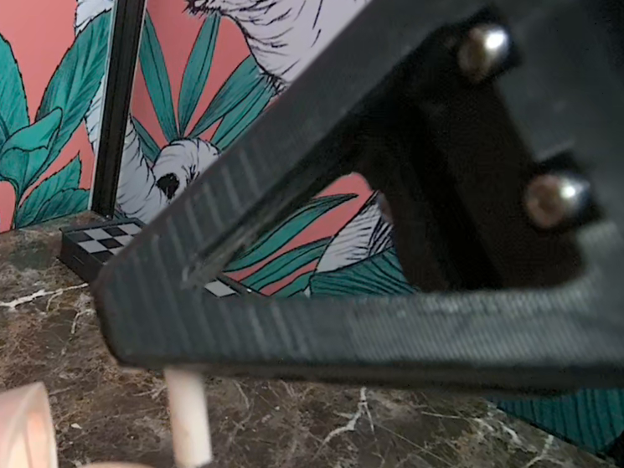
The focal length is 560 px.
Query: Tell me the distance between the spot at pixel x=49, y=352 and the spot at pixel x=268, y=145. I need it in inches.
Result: About 19.0 in
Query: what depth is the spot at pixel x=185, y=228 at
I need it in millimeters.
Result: About 88 mm
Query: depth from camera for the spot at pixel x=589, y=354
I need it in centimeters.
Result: About 8.2 cm
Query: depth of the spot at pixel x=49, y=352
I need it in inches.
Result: About 19.4 in
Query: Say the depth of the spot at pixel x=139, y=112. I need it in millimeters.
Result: About 876 mm
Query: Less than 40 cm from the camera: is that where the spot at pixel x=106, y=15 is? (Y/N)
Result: N
